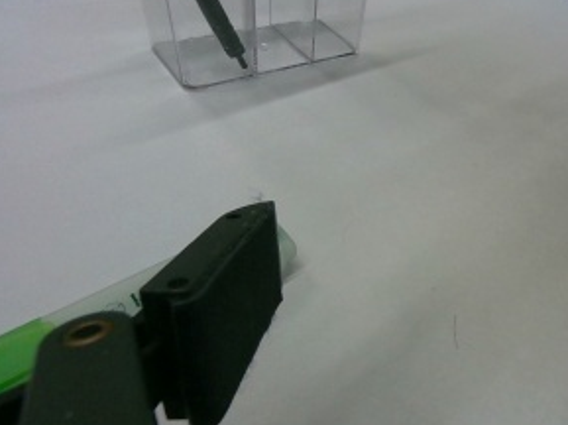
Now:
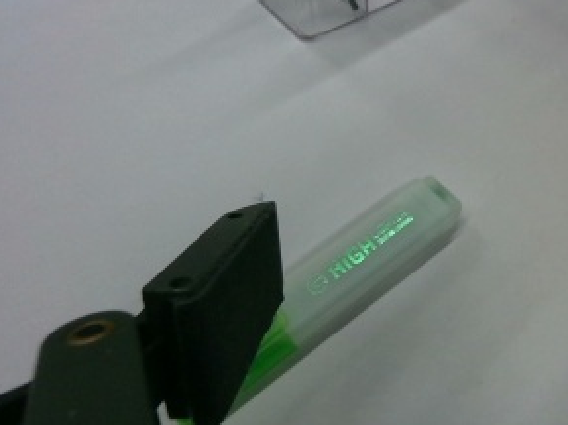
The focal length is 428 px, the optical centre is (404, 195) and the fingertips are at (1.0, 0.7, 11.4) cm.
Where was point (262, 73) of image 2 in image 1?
[134, 113]
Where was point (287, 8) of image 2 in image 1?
[177, 60]
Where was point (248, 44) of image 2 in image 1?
[129, 86]
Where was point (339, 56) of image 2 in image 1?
[219, 106]
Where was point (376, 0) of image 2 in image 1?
[269, 64]
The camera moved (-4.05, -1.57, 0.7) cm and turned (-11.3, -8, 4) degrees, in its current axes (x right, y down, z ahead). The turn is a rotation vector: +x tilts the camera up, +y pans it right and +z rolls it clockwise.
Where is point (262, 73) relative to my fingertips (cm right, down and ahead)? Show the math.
Match in image 1: (134, 113)
Lens distortion: small
Corrected for the turn = (134, 113) rotated by (11.3, 8, -4) degrees = (192, 48)
Shift in x = 192 - 262 = -70 px
Pixels from centre = 192 - 404 = -212 px
Depth = (focal length * move right - pixels from centre * move ahead) / shift = (428 * (-4.05) - (-212) * 0.7) / (-70) = (-1733.4 - (-148.4)) / (-70) = -1585 / (-70) = 22.6 cm
Right of the camera = (x - centre x) * depth / focal length = (262 - 404) * 22.6 / 428 = -7.5 cm
Down from the camera = (y - centre y) * depth / focal length = (73 - 195) * 22.6 / 428 = -6.4 cm
From the fingertips = (right, down, depth) - fingertips = (-7.5, -6.4, 22.6) - (1.0, 0.7, 11.4) = (-8.5, -7.1, 11.2) cm
Would closing now pinch that exact spot? no
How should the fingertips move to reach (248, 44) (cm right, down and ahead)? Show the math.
Match in image 1: (129, 86)
Lens distortion: small
Corrected for the turn = (129, 86) rotated by (11.3, 8, -4) degrees = (183, 21)
Shift in x = 183 - 248 = -65 px
Pixels from centre = 183 - 404 = -221 px
Depth = (focal length * move right - pixels from centre * move ahead) / shift = (428 * (-4.05) - (-221) * 0.7) / (-65) = (-1733.4 - (-154.7)) / (-65) = -1578.7 / (-65) = 24.3 cm
Right of the camera = (x - centre x) * depth / focal length = (248 - 404) * 24.3 / 428 = -8.9 cm
Down from the camera = (y - centre y) * depth / focal length = (44 - 195) * 24.3 / 428 = -8.6 cm
From the fingertips = (right, down, depth) - fingertips = (-8.9, -8.6, 24.3) - (1.0, 0.7, 11.4) = (-9.9, -9.3, 12.9) cm
Would closing now pinch that exact spot? no
